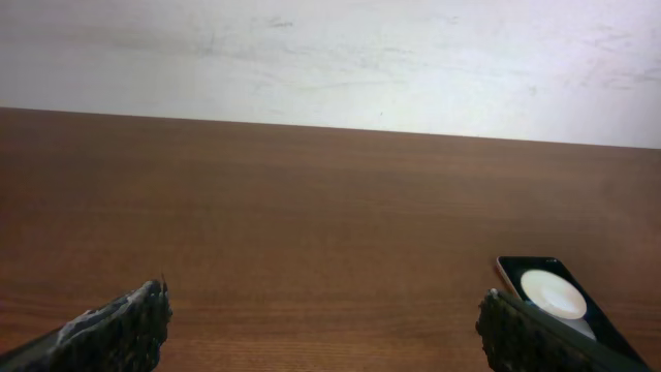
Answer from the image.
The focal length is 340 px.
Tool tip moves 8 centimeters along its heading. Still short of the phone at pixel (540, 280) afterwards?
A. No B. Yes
B
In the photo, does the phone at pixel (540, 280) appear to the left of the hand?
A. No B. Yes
A
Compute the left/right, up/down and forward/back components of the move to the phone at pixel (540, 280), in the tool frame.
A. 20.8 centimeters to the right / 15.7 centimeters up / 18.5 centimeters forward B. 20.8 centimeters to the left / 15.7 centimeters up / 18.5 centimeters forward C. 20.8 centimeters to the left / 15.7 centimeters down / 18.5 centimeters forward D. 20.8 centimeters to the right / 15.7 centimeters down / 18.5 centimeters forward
D
